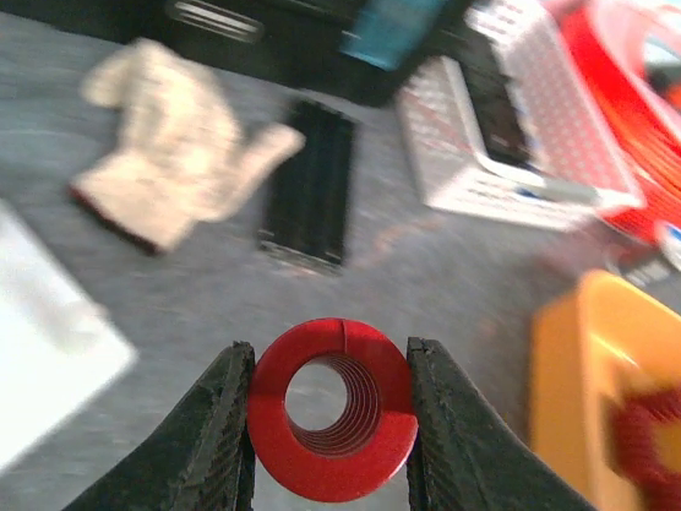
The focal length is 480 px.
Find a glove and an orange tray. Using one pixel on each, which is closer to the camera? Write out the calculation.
Glove: pixel (181, 168), depth: about 31.9 cm
Orange tray: pixel (606, 342), depth: about 45.2 cm
Comparison: 31.9 < 45.2
Closer to the camera: glove
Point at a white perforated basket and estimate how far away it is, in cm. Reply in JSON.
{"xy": [577, 155], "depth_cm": 51.3}
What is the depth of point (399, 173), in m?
0.448
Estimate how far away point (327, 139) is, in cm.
39.9
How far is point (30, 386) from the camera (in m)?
0.229
